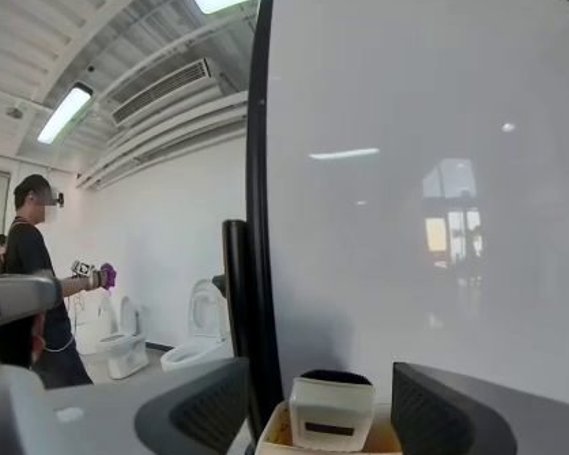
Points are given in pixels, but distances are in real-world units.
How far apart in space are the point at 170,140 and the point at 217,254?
1439 mm

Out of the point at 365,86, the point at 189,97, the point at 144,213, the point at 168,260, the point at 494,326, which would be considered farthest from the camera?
the point at 144,213

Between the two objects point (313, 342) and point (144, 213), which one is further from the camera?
point (144, 213)

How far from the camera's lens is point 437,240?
0.138 metres

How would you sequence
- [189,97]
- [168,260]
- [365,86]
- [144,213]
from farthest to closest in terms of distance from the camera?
[144,213], [168,260], [189,97], [365,86]

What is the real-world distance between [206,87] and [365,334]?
223.8cm

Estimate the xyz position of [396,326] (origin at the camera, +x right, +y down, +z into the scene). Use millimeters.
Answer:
(92, 80, 140)

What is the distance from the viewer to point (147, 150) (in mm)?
2337

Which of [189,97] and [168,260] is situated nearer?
[189,97]

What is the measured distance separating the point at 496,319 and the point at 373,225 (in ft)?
0.471

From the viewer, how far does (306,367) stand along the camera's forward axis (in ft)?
0.521

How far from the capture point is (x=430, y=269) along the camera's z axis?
0.137 metres

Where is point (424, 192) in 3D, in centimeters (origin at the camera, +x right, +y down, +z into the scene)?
(11.2, -3.2, 14.6)

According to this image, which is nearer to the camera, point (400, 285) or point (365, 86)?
point (400, 285)

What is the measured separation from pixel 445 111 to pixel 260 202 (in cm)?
19.2

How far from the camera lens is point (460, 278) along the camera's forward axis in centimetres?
12.8

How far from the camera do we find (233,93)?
1.969m

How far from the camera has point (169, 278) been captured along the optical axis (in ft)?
7.178

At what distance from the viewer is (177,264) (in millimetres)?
2190

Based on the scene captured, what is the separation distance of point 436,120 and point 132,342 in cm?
273.2

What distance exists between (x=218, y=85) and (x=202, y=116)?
36.8cm

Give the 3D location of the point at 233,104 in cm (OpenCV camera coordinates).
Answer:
(-47.1, -110.2, 175.8)

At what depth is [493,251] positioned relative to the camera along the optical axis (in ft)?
0.396
